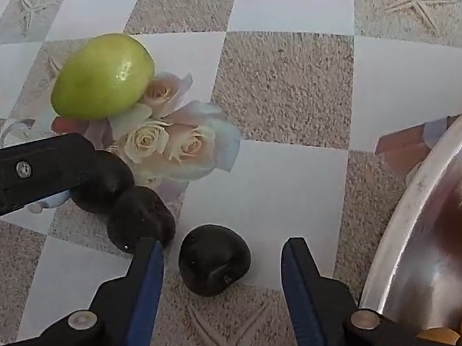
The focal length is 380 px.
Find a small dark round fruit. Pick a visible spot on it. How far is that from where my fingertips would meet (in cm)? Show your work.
Where the fingertips would meet: pixel (221, 255), depth ~ 12.9 cm
Small dark round fruit: pixel (214, 257), depth ~ 13.1 cm
Forward = object depth - fingertip depth = 13.1 - 12.9 = 0.2 cm
Right of the fingertips ~ -0.2 cm
Down from the fingertips ~ 0.1 cm
Straight-line distance = sqrt(forward**2 + right**2 + down**2) = sqrt(0.2**2 + (-0.2)**2 + 0.1**2) = 0.3 cm
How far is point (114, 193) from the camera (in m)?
0.157
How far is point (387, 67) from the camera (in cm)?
16.6
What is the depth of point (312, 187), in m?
0.153
